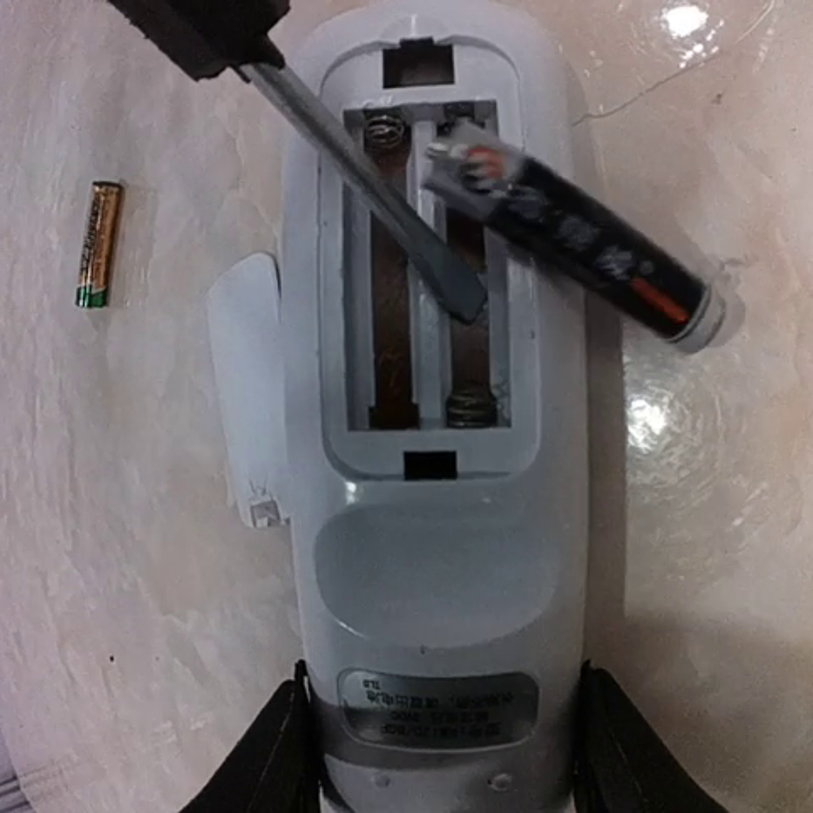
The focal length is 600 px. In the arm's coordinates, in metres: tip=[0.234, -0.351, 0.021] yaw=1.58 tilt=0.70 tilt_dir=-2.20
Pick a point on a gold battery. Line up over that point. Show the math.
Gold battery: pixel (97, 261)
Spot straight below the gripper: (442, 703)
Error right in the image ≈ -0.139 m
Error up in the image ≈ 0.097 m
Image right, in the arm's axes = (cos(yaw), sin(yaw)) = (cos(1.58), sin(1.58)) = (-0.009, 1.000)
Image up, in the arm's axes = (-sin(yaw), cos(yaw)) = (-1.000, -0.009)
Move = error right × image right + error up × image up = -0.139 × (-0.009, 1.000) + 0.097 × (-1.000, -0.009) = (-0.096, -0.140) m
Target = tip + move = (0.234, -0.351) + (-0.096, -0.140) = (0.138, -0.491) m
Distance to move = √((-0.096)² + (-0.140)²) = 0.170 m
Lined up already (within 0.02 m)? 0.170 ≥ 0.02, so no
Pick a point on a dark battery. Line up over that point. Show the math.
Dark battery: pixel (485, 176)
Spot straight below the gripper: (442, 703)
Error right in the image ≈ 0.015 m
Error up in the image ≈ 0.082 m
Image right, in the arm's axes = (cos(yaw), sin(yaw)) = (cos(1.58), sin(1.58)) = (-0.009, 1.000)
Image up, in the arm's axes = (-sin(yaw), cos(yaw)) = (-1.000, -0.009)
Move = error right × image right + error up × image up = 0.015 × (-0.009, 1.000) + 0.082 × (-1.000, -0.009) = (-0.082, 0.014) m
Target = tip + move = (0.234, -0.351) + (-0.082, 0.014) = (0.152, -0.337) m
Distance to move = √((-0.082)² + 0.014²) = 0.083 m
Lined up already (within 0.02 m)? 0.083 ≥ 0.02, so no
